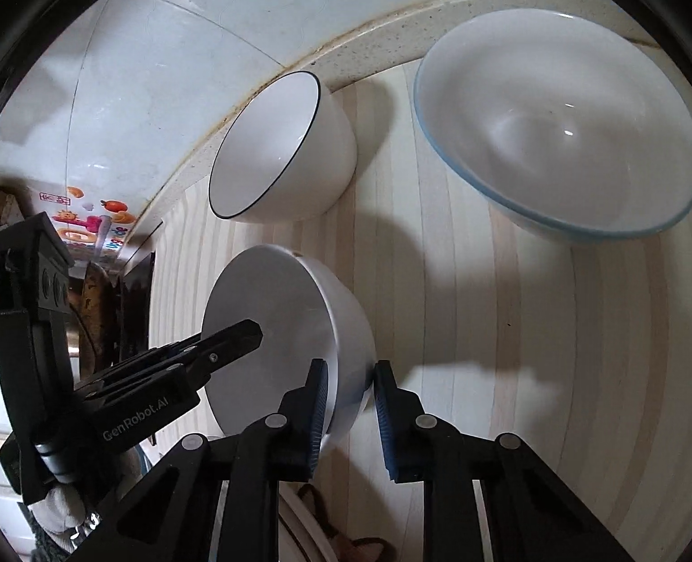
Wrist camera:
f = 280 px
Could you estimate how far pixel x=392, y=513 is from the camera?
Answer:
0.120 m.
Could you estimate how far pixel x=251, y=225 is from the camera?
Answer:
0.237 m.
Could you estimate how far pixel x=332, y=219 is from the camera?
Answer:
0.180 m.
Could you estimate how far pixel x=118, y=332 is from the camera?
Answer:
0.403 m.
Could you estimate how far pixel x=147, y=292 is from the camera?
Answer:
0.445 m.
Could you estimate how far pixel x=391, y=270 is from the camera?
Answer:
0.149 m.
